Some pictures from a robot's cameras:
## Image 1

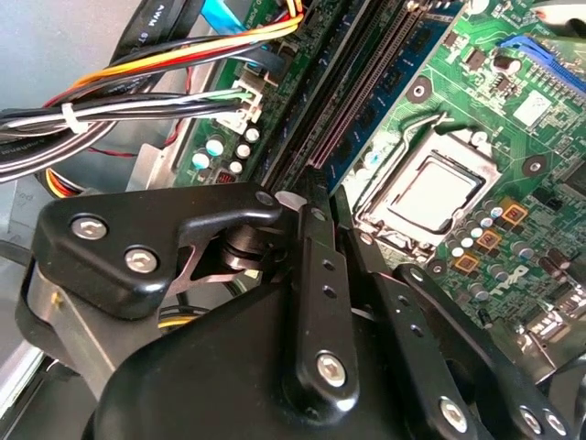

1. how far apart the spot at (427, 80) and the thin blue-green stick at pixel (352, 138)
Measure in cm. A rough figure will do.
4
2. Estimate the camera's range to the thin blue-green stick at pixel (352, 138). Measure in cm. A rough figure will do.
16
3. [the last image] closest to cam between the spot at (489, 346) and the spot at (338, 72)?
spot at (489, 346)
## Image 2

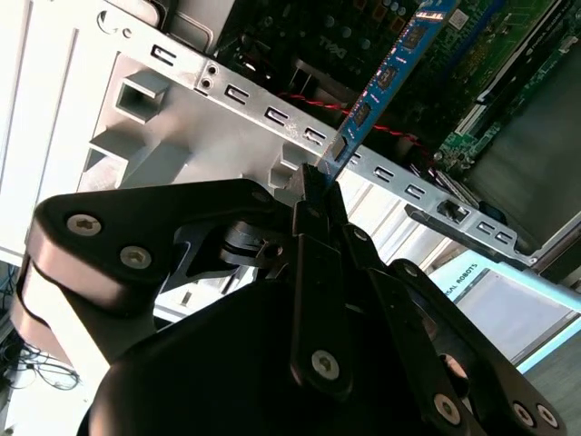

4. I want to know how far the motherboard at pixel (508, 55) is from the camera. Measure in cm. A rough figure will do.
25
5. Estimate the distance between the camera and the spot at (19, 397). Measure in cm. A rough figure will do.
165
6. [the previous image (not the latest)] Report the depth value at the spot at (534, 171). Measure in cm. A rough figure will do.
18
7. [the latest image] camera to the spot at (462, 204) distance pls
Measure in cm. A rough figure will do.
21
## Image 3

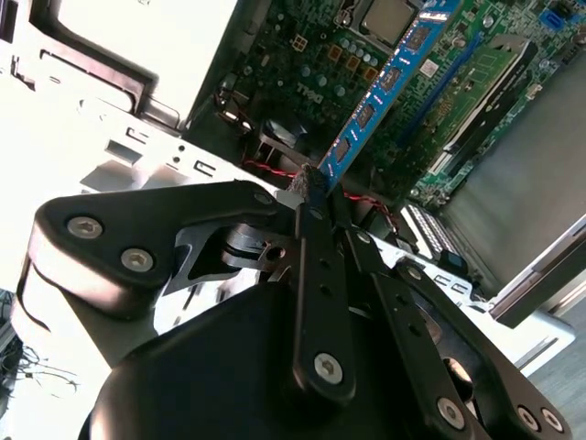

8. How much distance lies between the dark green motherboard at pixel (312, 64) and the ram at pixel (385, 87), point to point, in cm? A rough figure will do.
18
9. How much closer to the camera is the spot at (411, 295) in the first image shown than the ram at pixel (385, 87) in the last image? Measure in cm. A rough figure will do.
5
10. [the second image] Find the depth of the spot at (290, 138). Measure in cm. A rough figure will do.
19
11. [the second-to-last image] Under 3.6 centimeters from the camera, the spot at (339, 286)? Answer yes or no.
no
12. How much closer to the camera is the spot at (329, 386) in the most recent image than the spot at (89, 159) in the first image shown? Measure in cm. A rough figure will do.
13
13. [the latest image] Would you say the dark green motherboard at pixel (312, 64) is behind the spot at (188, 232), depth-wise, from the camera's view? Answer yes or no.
yes
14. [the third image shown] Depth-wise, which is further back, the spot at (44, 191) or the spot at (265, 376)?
spot at (44, 191)
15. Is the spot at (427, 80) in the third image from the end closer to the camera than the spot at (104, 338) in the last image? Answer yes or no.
no
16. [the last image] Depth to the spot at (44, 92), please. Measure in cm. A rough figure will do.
18
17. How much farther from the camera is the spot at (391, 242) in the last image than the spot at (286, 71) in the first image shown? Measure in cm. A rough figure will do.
7
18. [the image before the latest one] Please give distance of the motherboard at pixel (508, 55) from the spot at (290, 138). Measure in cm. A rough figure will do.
18
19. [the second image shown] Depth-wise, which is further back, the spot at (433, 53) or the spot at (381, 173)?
spot at (433, 53)
